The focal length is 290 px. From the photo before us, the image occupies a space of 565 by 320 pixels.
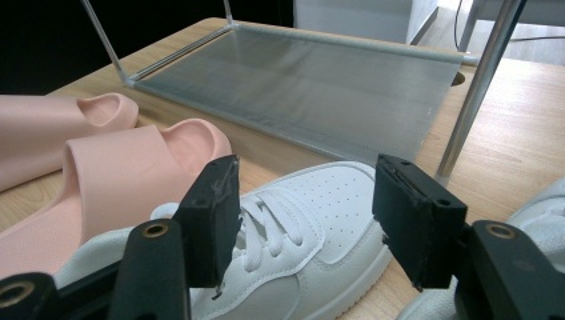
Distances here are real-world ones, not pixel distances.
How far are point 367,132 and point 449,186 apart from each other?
0.099 metres

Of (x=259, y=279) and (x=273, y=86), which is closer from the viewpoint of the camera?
(x=259, y=279)

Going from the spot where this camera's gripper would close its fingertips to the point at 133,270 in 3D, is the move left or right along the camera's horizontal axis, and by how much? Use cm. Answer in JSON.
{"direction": "left", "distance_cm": 3.7}

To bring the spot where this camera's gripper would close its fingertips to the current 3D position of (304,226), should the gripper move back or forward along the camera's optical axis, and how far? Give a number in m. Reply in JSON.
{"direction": "forward", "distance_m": 0.053}

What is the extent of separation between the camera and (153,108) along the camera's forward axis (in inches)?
16.21

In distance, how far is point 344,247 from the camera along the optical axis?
0.169m

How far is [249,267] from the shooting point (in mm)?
138

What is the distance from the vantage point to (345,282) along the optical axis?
0.171 m

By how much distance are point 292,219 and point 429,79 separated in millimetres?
321

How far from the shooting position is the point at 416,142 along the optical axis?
302mm

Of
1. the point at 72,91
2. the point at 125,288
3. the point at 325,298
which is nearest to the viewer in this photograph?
the point at 125,288

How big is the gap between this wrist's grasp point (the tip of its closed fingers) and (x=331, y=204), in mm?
78

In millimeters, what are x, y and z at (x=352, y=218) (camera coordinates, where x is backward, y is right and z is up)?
(-179, 44, -36)

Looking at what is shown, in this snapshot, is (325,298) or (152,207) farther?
(152,207)

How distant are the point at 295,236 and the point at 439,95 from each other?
298mm

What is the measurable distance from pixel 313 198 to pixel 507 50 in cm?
209.1

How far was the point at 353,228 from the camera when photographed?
0.576 ft

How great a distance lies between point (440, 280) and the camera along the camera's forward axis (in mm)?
75

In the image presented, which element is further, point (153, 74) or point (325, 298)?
point (153, 74)

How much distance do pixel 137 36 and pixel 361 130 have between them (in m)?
1.125

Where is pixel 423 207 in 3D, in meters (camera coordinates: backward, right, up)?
(-0.074, 0.036, -0.012)

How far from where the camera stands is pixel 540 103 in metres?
0.329

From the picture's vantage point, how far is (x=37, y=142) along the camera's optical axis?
0.316 metres

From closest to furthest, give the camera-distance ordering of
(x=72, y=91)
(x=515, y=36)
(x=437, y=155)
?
(x=437, y=155), (x=72, y=91), (x=515, y=36)

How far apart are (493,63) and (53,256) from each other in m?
0.328

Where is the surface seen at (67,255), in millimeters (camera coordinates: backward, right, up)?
(-219, -164, -74)

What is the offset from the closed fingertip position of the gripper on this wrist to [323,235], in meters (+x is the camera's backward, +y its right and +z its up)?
(-0.052, 0.015, -0.037)
